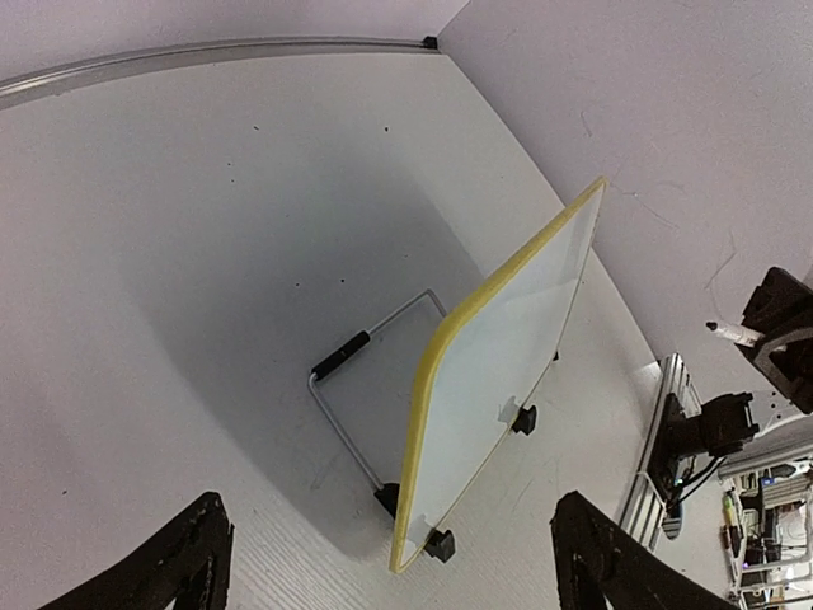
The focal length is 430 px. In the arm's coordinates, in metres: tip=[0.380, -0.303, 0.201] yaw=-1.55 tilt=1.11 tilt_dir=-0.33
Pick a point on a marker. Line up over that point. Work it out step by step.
Marker: pixel (746, 337)
Spot straight below the gripper: (220, 517)
Error right in the image ≈ 0.195 m
Error up in the image ≈ 0.074 m
Image right, in the arm's axes = (cos(yaw), sin(yaw)) = (cos(-1.55), sin(-1.55)) = (0.021, -1.000)
Image up, in the arm's axes = (-sin(yaw), cos(yaw)) = (1.000, 0.021)
Move = error right * image right + error up * image up = 0.195 * (0.021, -1.000) + 0.074 * (1.000, 0.021) = (0.078, -0.193) m
New position = tip + move = (0.380, -0.303) + (0.078, -0.193) = (0.458, -0.496) m
Distance to move = sqrt(0.078^2 + (-0.193)^2) = 0.208 m
Already lined up (within 0.02 m)? 0.208 >= 0.02, so no
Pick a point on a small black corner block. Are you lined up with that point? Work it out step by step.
Small black corner block: pixel (438, 547)
Spot straight below the gripper: (220, 517)
Error right in the image ≈ 0.146 m
Error up in the image ≈ -0.012 m
Image right, in the arm's axes = (cos(yaw), sin(yaw)) = (cos(-1.55), sin(-1.55)) = (0.021, -1.000)
Image up, in the arm's axes = (-sin(yaw), cos(yaw)) = (1.000, 0.021)
Move = error right * image right + error up * image up = 0.146 * (0.021, -1.000) + (-0.012) * (1.000, 0.021) = (-0.009, -0.146) m
New position = tip + move = (0.380, -0.303) + (-0.009, -0.146) = (0.371, -0.449) m
Distance to move = sqrt((-0.009)^2 + (-0.146)^2) = 0.146 m
Lined up (within 0.02 m)? 0.146 >= 0.02, so no
